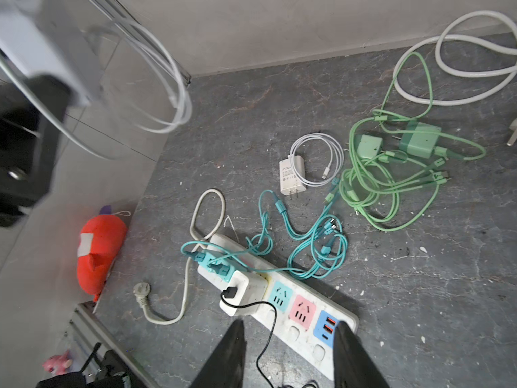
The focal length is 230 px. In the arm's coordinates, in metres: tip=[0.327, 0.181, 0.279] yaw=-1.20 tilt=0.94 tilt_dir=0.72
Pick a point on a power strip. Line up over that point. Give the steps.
Power strip: at (308, 315)
Spot straight below the gripper: (367, 309)
Gap right in the picture ≈ -0.079 m
Gap up in the picture ≈ -0.007 m
Picture right, in the arm's axes = (cos(yaw), sin(yaw)) = (cos(-1.20), sin(-1.20)) = (0.362, -0.932)
Picture up, in the arm's axes = (-sin(yaw), cos(yaw)) = (0.932, 0.362)
Move = gap right × picture right + gap up × picture up = -0.079 × (0.362, -0.932) + (-0.007) × (0.932, 0.362) = (-0.035, 0.071) m
New position = tip + move = (0.327, 0.181) + (-0.035, 0.071) = (0.292, 0.252) m
Length of the move = √((-0.035)² + 0.071²) = 0.079 m
Lined up already (within 0.02 m)? 0.079 ≥ 0.02, so no
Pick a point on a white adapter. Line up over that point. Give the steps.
White adapter: at (293, 186)
Spot straight below the gripper: (367, 309)
Gap right in the picture ≈ -0.101 m
Gap up in the picture ≈ 0.190 m
Picture right, in the arm's axes = (cos(yaw), sin(yaw)) = (cos(-1.20), sin(-1.20)) = (0.362, -0.932)
Picture up, in the arm's axes = (-sin(yaw), cos(yaw)) = (0.932, 0.362)
Move = gap right × picture right + gap up × picture up = -0.101 × (0.362, -0.932) + 0.190 × (0.932, 0.362) = (0.141, 0.163) m
New position = tip + move = (0.327, 0.181) + (0.141, 0.163) = (0.468, 0.344) m
Length of the move = √(0.141² + 0.163²) = 0.216 m
Lined up already (within 0.02 m)? 0.216 ≥ 0.02, so no
